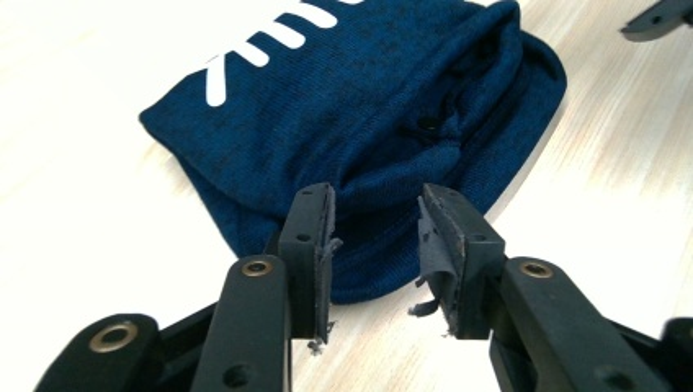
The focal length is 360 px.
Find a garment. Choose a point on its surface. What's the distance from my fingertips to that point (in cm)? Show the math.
Where the fingertips would meet: pixel (376, 219), depth ≈ 11.4 cm
Garment: pixel (411, 100), depth ≈ 17.3 cm
Forward = object depth - fingertip depth = 17.3 - 11.4 = 5.9 cm
Right of the fingertips ≈ 2.2 cm
Down from the fingertips ≈ -5.4 cm
Distance = sqrt(forward^2 + right^2 + down^2) = sqrt(5.9^2 + 2.2^2 + (-5.4)^2) = 8.3 cm
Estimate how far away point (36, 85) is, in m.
0.251
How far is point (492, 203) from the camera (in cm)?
18.5
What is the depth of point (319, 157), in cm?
16.8
